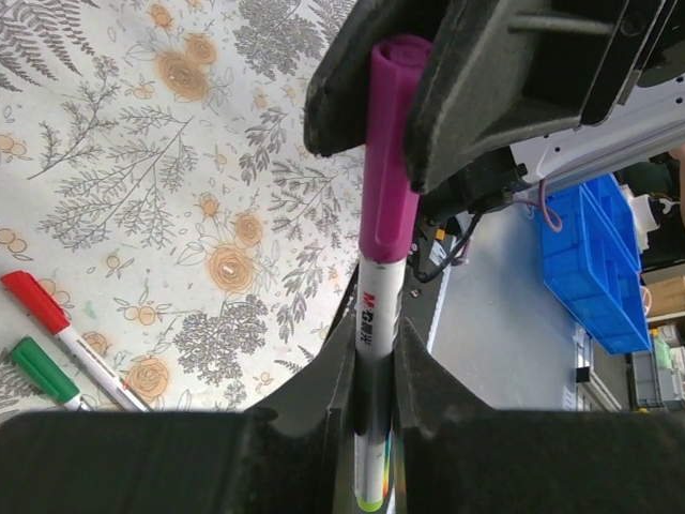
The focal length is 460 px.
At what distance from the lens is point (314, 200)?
47.2 centimetres

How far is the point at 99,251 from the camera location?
0.32 metres

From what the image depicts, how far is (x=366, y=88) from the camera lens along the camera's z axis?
0.08m

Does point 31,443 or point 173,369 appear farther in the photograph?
point 173,369

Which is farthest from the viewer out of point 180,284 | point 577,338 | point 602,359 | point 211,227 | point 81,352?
point 602,359

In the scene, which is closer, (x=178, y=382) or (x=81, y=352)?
(x=81, y=352)

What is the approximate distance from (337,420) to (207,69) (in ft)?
1.40

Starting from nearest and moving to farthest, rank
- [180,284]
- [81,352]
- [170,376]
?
[81,352] → [170,376] → [180,284]

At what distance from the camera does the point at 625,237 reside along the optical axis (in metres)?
1.07

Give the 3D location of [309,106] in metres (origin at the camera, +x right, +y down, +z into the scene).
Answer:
(-0.005, -0.024, 0.076)

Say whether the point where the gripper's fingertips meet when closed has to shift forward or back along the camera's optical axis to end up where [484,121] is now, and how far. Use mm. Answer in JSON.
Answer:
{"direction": "back", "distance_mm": 59}

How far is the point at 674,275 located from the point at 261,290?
4884mm

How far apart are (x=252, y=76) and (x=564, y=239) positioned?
1.994 feet

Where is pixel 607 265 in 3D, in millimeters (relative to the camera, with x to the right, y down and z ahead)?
(578, 17, 953)

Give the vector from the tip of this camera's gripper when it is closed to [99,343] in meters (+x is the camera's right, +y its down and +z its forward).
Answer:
(-0.163, 0.033, 0.153)

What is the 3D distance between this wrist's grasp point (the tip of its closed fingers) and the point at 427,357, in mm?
48

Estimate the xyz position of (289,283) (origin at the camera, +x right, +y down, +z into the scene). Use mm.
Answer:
(-46, 24, 419)

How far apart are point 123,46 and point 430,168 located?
38.8 cm

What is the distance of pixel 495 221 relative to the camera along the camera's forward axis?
2.447ft

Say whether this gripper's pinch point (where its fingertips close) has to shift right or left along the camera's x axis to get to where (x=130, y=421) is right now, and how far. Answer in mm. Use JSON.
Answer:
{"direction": "left", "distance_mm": 26}

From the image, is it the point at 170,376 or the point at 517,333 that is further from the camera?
the point at 517,333

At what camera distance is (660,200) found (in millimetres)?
1323

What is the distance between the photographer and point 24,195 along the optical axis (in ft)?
0.98

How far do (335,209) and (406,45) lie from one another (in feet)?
1.36

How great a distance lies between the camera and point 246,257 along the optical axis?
15.54 inches

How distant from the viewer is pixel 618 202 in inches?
43.26
